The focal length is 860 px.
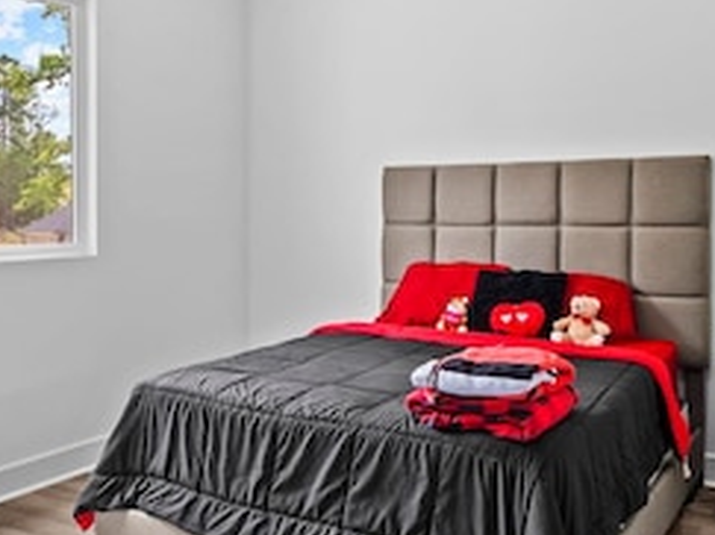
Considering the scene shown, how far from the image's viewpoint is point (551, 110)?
396 cm

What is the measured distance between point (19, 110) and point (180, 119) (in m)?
0.92

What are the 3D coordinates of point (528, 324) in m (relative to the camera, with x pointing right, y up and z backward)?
(0.69, -0.22, -3.52)

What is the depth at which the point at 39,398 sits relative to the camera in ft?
12.2

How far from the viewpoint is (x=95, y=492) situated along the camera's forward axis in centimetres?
271

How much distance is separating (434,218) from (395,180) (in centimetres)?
28

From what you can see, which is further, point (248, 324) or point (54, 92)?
point (248, 324)

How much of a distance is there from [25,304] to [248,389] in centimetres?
152

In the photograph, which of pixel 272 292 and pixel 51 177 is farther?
pixel 272 292

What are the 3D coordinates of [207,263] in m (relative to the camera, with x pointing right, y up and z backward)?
(-0.83, 0.04, -4.66)

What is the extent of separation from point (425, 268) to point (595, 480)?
1834mm

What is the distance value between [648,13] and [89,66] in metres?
2.52

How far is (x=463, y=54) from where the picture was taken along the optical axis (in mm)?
4171

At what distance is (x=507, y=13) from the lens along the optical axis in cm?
404

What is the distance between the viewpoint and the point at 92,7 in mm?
3853

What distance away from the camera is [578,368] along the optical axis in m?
2.99

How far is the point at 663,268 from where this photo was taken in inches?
143

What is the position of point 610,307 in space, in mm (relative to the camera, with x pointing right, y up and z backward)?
(1027, -152, -3548)

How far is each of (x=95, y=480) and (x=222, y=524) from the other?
496mm

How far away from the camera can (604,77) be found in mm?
3819
